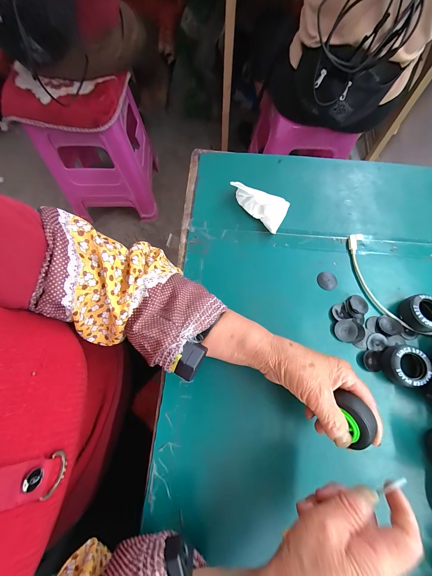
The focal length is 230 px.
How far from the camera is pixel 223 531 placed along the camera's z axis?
253 millimetres

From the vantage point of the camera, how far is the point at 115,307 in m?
0.221

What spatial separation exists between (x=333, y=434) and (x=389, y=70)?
0.829 m

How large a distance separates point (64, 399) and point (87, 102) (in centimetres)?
80.6

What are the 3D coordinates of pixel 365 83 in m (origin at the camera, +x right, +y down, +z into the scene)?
(0.379, -0.518, 0.580)

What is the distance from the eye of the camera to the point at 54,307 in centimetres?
20.1

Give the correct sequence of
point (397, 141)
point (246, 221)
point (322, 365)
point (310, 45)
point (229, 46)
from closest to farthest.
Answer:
point (322, 365) < point (246, 221) < point (310, 45) < point (229, 46) < point (397, 141)

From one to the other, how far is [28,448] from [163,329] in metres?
0.131

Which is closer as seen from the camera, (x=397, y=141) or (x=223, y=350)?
(x=223, y=350)

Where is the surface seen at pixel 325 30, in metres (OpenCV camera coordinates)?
(0.218, -0.513, 0.456)

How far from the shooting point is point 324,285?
0.330 meters

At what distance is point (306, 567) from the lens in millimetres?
163

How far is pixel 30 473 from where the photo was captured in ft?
0.553

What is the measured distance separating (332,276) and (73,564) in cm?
42.7

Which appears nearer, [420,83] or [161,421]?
[161,421]

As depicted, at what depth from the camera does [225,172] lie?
1.255 feet

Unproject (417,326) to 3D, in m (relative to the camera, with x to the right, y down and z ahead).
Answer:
(0.269, 0.052, 0.305)

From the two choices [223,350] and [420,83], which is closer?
[223,350]

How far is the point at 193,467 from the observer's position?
10.62 inches

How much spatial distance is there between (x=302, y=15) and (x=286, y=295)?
782 millimetres

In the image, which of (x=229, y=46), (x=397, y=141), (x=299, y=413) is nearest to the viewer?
(x=299, y=413)

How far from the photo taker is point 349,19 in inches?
19.12

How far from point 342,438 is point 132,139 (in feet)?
3.560
